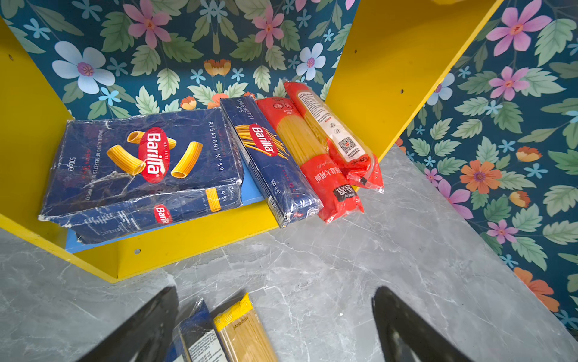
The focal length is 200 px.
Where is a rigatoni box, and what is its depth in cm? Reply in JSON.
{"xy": [141, 157], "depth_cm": 25.1}
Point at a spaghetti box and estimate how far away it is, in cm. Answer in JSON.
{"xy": [268, 157], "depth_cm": 31.1}
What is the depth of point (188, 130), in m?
0.29
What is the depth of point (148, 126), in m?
0.28
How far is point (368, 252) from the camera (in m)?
0.45
